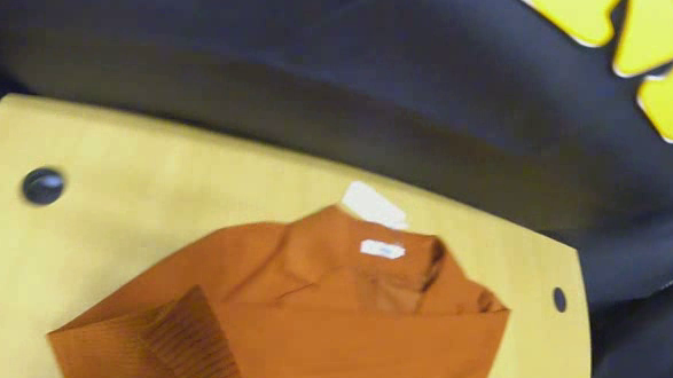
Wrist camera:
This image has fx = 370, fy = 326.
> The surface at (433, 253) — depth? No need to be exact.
0.46 m
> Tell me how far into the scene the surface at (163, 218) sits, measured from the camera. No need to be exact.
0.35 m
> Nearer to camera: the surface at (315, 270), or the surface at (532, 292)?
the surface at (315, 270)
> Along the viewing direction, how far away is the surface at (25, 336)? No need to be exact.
0.21 m
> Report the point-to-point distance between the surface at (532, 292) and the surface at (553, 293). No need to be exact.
0.08 m
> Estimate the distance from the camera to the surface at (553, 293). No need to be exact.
0.57 m
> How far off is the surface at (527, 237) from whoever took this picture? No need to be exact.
0.61 m
